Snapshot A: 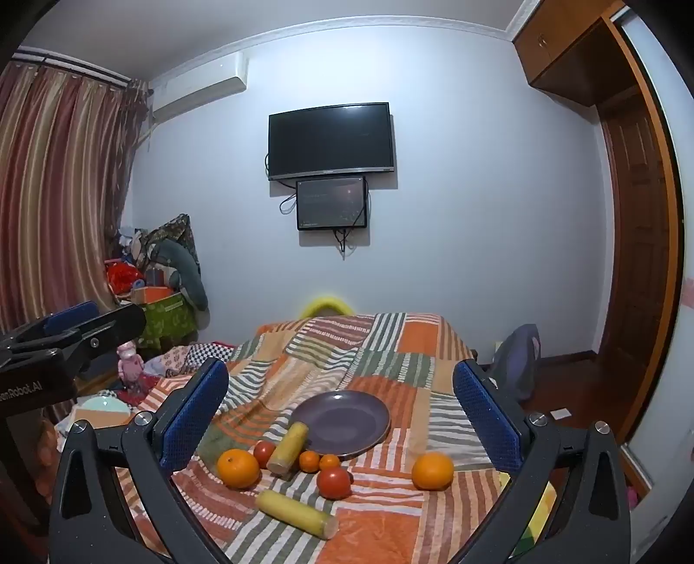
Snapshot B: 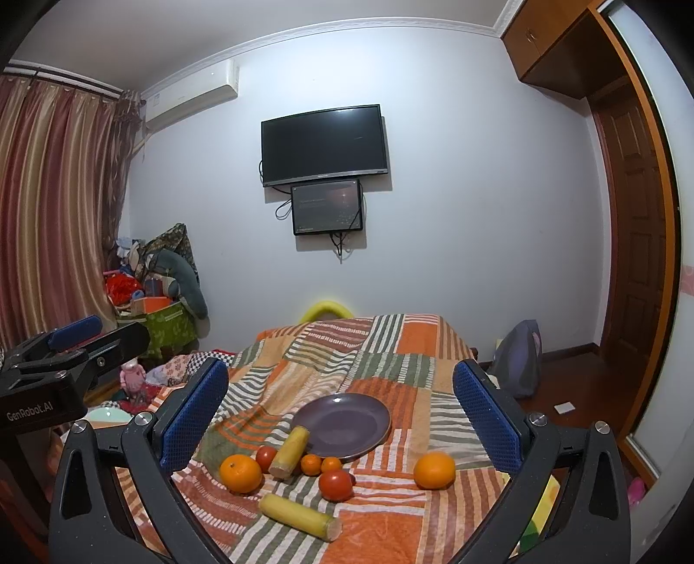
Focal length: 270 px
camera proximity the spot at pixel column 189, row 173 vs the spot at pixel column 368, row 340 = The spot at pixel column 368, row 340
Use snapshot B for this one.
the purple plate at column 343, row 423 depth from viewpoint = 471 mm
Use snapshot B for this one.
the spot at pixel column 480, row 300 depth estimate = 1444 mm
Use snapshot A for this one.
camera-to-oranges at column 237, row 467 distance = 299 mm
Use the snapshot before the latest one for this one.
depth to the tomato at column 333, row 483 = 283 mm
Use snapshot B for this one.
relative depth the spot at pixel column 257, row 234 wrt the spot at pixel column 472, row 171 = 252 mm
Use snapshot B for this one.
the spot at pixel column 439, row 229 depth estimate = 1404 mm
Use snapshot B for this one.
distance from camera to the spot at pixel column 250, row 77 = 1357 mm
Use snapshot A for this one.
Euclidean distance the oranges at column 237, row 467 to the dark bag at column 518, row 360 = 1463 mm
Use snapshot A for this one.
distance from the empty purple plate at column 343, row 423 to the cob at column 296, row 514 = 236 mm
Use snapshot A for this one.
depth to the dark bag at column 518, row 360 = 1206 mm
